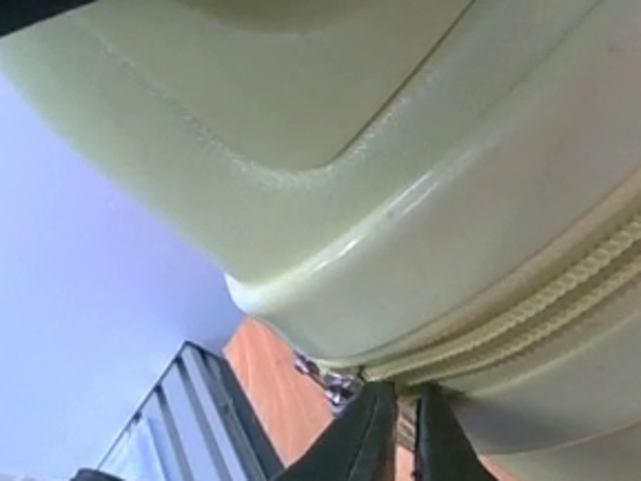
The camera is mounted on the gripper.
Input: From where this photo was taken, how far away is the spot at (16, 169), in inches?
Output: 29.0 in
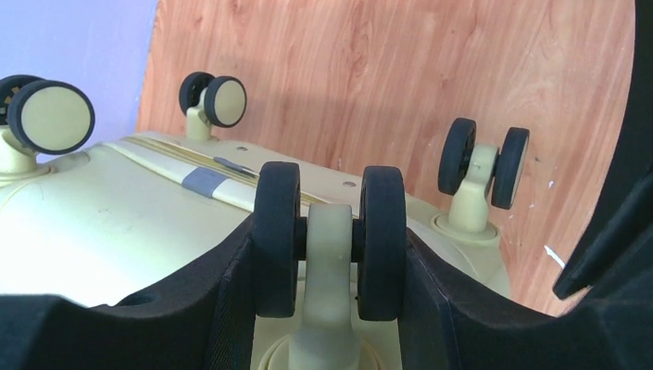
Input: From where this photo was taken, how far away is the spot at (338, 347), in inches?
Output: 5.2 in
